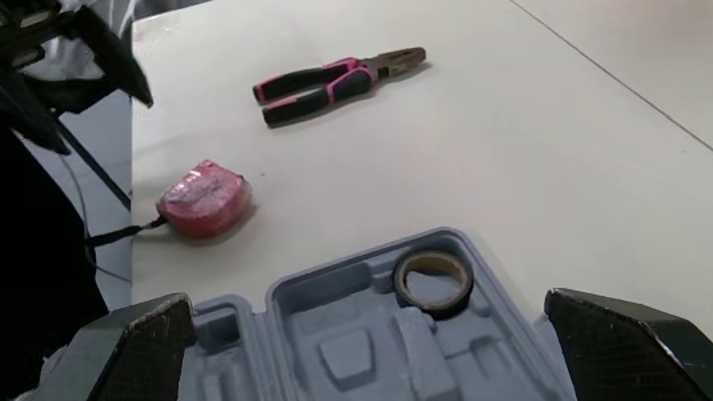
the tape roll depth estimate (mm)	301
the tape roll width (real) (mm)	43
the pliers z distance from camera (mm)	437
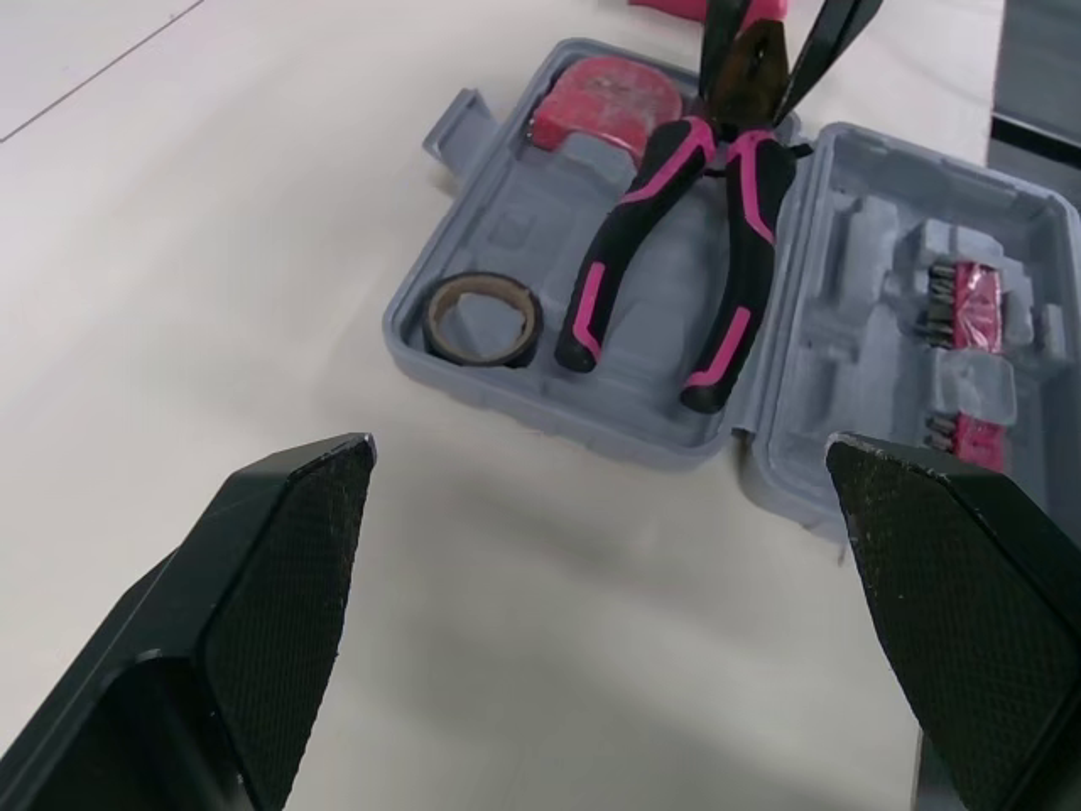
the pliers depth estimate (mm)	227
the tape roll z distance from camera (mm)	243
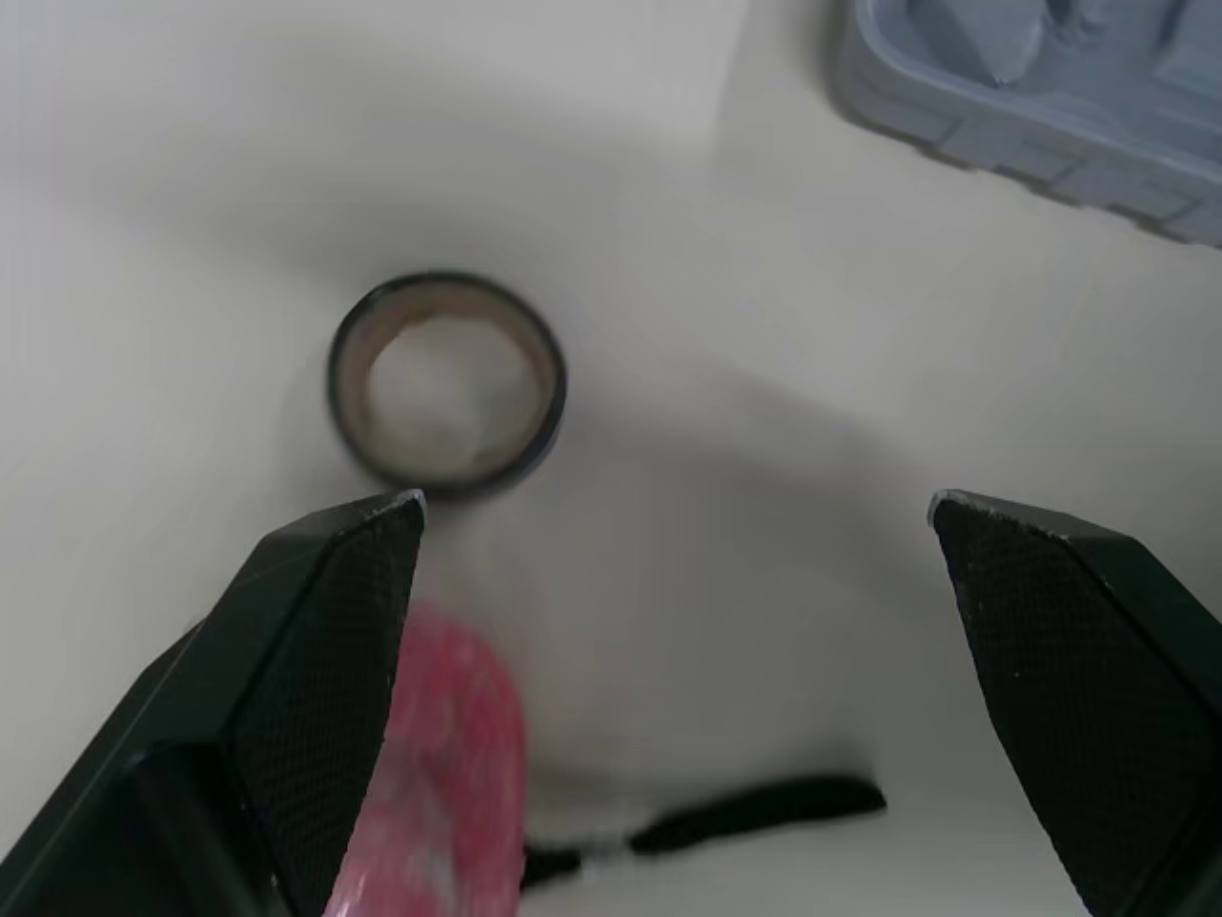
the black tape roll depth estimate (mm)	141
